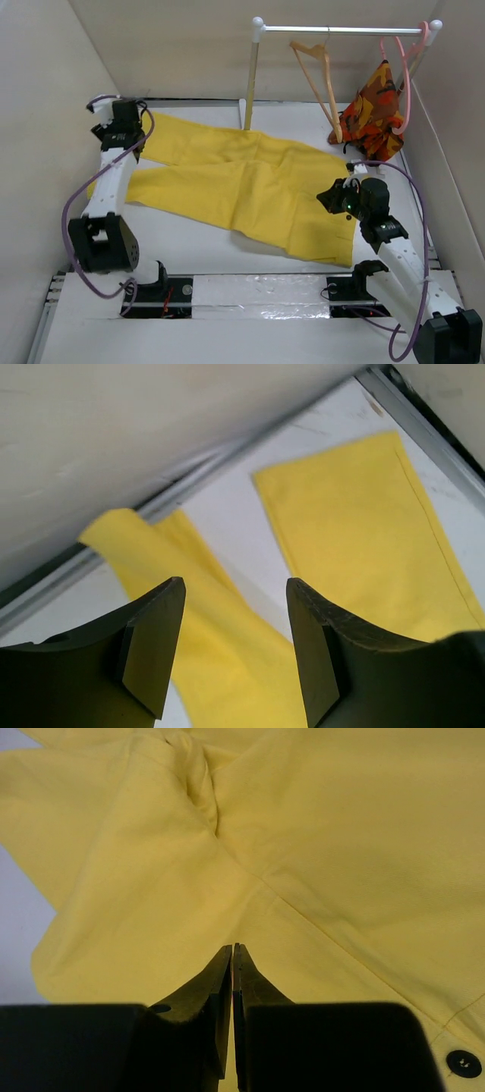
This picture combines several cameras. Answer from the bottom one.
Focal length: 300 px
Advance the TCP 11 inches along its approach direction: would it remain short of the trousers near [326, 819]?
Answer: no
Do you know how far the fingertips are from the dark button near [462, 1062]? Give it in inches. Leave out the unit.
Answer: 6.6
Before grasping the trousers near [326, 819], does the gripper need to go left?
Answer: no
